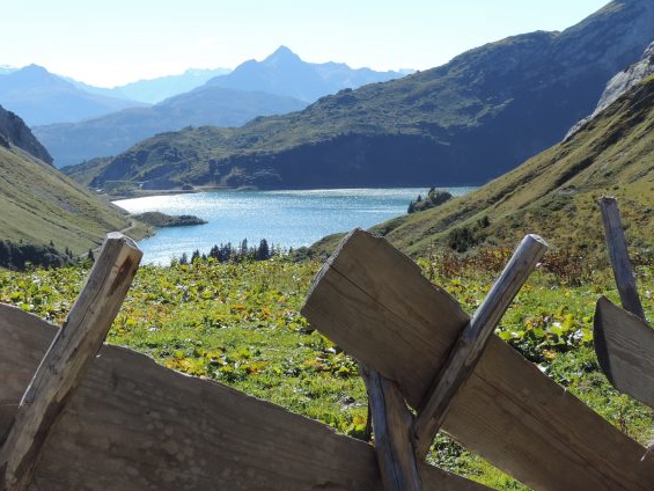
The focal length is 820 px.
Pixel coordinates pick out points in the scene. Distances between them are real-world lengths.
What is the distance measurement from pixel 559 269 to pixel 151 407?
19.4 meters

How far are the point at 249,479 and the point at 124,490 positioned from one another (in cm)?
41

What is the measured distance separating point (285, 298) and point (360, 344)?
45.0 feet

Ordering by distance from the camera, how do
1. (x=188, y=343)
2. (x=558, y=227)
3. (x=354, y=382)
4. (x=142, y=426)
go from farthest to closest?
(x=558, y=227) > (x=188, y=343) > (x=354, y=382) > (x=142, y=426)

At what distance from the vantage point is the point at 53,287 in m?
16.9

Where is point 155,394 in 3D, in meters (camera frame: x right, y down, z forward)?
(-0.51, 0.44, 2.46)

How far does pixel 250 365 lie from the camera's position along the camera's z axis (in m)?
10.5

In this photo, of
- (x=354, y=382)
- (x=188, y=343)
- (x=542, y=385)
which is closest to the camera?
(x=542, y=385)

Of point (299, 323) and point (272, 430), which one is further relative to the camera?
point (299, 323)

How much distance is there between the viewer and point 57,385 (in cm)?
218

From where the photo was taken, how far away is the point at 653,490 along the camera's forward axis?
3.52 meters

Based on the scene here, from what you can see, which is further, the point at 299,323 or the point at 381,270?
the point at 299,323

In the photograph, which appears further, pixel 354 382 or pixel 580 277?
pixel 580 277

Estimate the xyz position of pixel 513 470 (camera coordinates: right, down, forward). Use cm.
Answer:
(68, 82, 320)

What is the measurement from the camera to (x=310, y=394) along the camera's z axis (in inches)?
374

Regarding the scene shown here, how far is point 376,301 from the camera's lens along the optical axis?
2.74 meters

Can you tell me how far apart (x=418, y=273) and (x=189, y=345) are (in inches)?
381

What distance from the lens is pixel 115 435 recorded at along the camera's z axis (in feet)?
7.85

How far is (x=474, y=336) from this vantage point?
2.83m

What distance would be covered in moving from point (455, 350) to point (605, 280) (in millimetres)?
16589

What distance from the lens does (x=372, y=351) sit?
2796 millimetres

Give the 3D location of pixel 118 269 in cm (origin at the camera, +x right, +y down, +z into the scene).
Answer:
(-57, 7, 221)

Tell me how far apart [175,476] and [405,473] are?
770 millimetres
